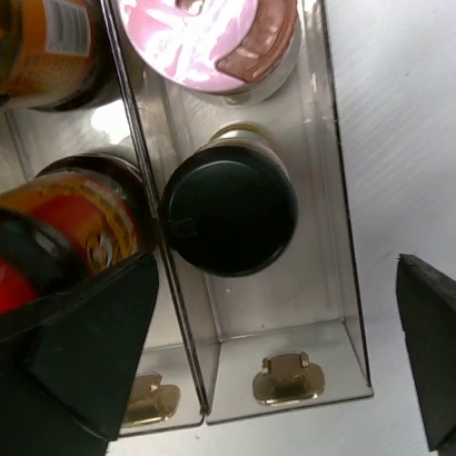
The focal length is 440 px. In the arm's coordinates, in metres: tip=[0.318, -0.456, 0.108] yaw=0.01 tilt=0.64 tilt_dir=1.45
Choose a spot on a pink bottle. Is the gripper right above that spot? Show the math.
Pink bottle: pixel (208, 8)
Where the gripper would land: (267, 202)
Error right in the image: about -0.017 m
Error up in the image: about 0.076 m
Image right, in the arm's axes = (cos(yaw), sin(yaw)) = (cos(0.01), sin(0.01)) = (1.000, 0.010)
Image up, in the arm's axes = (-sin(yaw), cos(yaw)) = (-0.010, 1.000)
Move = error right * image right + error up * image up = -0.017 * (1.000, 0.010) + 0.076 * (-0.010, 1.000) = (-0.018, 0.076) m
Target = tip + move = (0.318, -0.456) + (-0.018, 0.076) = (0.300, -0.380) m
Distance to move = sqrt((-0.018)^2 + 0.076^2) = 0.078 m
Lined up (within 0.02 m)? 0.078 >= 0.02, so no
